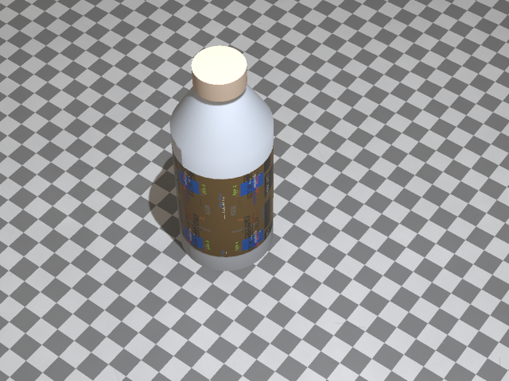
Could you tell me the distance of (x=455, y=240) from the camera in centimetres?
72.5

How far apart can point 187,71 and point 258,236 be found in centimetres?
17.9

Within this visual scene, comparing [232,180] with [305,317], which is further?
[305,317]

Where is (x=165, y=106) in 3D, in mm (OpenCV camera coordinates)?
(-62, -59, 802)

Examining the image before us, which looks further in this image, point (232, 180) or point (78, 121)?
point (78, 121)

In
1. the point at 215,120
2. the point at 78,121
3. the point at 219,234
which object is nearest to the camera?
the point at 215,120

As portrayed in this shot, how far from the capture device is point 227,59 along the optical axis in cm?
61.6

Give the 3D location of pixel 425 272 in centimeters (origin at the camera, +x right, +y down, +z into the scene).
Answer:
(10.6, 5.1, 70.9)

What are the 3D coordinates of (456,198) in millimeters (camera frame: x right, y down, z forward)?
(133, 5, 746)

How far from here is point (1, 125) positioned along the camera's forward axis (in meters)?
0.792

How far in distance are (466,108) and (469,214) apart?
9.5 cm

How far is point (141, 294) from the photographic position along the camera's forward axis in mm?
700

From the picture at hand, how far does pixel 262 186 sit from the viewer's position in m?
0.664

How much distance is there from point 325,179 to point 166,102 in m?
0.131

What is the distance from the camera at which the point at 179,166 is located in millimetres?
653

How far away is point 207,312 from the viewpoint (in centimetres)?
69.2

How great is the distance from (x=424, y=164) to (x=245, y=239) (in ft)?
0.489

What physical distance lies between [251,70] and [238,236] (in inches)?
7.10

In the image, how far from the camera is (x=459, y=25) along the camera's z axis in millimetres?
853

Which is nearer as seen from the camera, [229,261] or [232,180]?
[232,180]

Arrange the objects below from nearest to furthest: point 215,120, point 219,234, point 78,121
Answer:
1. point 215,120
2. point 219,234
3. point 78,121

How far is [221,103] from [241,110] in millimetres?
13

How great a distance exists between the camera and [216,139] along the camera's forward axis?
626mm
